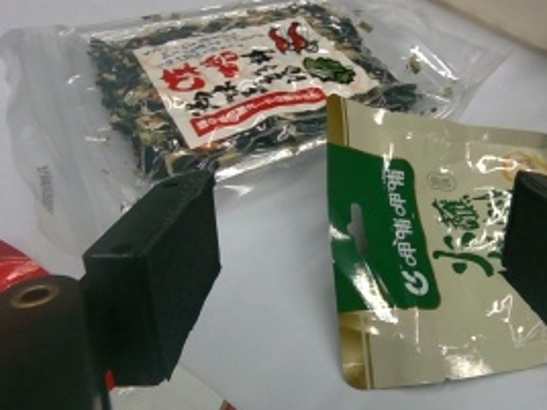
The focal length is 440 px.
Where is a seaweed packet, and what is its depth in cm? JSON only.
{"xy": [162, 94], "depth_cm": 24.5}
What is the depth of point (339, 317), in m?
0.178
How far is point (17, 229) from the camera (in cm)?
19.7
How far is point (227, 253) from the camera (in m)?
0.202
